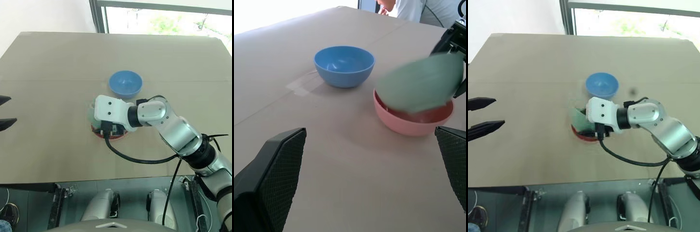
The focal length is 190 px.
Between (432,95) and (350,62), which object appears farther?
(350,62)

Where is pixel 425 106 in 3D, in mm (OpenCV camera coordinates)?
(103, -13, 257)

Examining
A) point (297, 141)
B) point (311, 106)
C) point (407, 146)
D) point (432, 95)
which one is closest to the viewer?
point (297, 141)

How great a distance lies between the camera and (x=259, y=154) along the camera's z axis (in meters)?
0.070

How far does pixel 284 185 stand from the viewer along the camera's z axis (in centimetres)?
7.3

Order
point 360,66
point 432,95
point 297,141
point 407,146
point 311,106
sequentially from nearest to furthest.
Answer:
point 297,141 < point 432,95 < point 407,146 < point 311,106 < point 360,66

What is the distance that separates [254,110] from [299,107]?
8.4 cm

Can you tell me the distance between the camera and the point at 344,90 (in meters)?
0.403

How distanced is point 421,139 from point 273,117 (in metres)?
0.258

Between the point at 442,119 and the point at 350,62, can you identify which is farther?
the point at 350,62

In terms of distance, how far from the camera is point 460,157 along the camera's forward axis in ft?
0.255

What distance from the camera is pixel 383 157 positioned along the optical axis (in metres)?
0.280

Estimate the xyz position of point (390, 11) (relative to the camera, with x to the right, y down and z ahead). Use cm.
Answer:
(23.5, -60.3, 108.6)

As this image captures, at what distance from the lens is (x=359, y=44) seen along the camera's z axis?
1.936 feet

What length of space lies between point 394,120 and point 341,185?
0.383ft

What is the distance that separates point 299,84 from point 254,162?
0.371 meters

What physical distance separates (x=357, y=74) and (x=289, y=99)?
5.62 inches

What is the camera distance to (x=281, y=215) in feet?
0.230

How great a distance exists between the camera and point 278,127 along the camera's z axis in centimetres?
32.3

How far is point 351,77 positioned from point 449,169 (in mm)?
295

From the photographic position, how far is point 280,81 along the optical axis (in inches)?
16.94

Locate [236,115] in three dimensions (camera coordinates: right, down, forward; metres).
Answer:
(-0.205, 0.000, 0.345)

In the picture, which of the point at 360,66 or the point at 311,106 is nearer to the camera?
the point at 311,106
